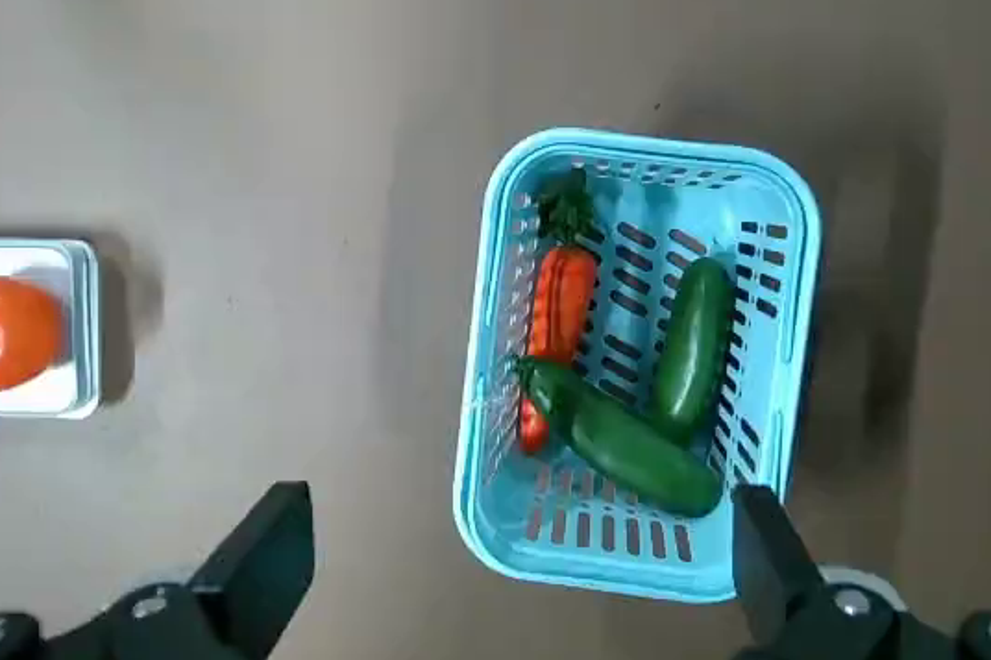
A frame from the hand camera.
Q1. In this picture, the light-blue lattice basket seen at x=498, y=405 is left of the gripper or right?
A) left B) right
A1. A)

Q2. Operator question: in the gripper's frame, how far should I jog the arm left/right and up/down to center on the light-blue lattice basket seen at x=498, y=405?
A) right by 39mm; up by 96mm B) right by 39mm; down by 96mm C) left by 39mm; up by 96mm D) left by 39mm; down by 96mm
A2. D)

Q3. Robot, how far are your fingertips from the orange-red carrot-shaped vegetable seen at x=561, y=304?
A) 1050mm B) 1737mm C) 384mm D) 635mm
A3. C)

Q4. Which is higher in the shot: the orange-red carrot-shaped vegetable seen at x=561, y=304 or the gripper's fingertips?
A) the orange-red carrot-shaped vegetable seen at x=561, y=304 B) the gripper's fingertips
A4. A)

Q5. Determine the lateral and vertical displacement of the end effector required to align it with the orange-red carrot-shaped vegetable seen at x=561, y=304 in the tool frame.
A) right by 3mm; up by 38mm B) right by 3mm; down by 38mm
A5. B)

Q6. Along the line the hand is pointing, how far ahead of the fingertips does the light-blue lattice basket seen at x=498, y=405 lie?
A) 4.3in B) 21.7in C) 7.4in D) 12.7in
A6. D)

